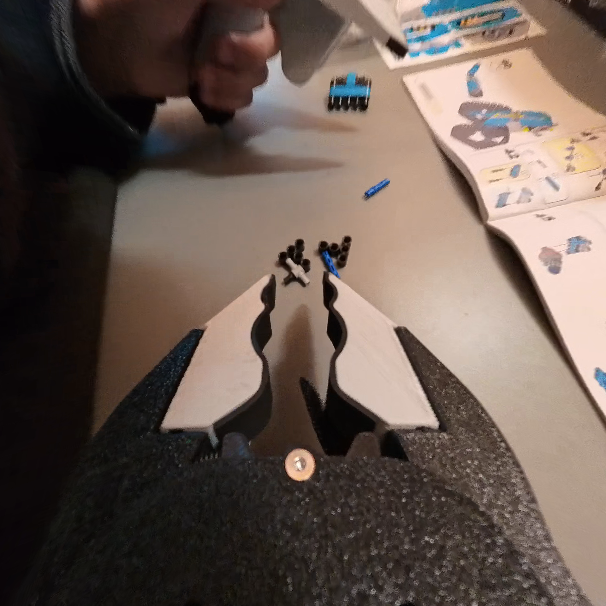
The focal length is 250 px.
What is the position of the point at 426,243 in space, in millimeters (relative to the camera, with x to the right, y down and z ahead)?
(93, -45, 191)

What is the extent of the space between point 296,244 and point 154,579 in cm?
17.7

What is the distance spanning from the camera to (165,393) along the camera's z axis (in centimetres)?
7.0

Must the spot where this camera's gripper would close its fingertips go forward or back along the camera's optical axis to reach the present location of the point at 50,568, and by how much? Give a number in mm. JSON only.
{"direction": "back", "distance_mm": 110}

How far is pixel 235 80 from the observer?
0.195 m

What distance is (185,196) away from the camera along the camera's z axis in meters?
0.226

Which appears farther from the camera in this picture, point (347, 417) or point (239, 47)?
point (239, 47)

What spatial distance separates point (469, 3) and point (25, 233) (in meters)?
0.502

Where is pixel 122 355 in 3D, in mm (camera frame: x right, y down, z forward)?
(-126, 37, 177)

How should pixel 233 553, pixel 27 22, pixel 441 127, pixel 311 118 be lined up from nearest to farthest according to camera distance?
pixel 233 553
pixel 27 22
pixel 441 127
pixel 311 118

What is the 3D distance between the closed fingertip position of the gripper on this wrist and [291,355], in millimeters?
53

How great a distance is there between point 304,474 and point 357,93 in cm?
30.5

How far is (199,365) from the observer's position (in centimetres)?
7.9

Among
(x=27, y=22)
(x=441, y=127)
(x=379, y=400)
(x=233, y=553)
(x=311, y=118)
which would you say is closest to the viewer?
(x=233, y=553)

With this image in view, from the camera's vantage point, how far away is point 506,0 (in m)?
0.292

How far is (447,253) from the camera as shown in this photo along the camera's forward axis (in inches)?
7.35

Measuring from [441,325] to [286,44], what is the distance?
0.211 m

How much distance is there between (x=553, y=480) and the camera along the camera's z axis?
0.443ft

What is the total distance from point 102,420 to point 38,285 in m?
0.102

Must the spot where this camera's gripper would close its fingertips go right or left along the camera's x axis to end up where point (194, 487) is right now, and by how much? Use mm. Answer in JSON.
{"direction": "left", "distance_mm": 20}

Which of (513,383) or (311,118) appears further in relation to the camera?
(311,118)

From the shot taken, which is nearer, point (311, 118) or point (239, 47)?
point (239, 47)

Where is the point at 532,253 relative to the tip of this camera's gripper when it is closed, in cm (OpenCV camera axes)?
(15.2, -1.7, 1.5)

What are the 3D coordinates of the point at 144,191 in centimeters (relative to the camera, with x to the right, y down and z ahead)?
(-14.5, -10.2, 23.2)

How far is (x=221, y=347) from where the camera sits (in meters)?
0.085

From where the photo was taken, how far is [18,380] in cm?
15.4

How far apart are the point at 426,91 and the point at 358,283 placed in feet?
0.714
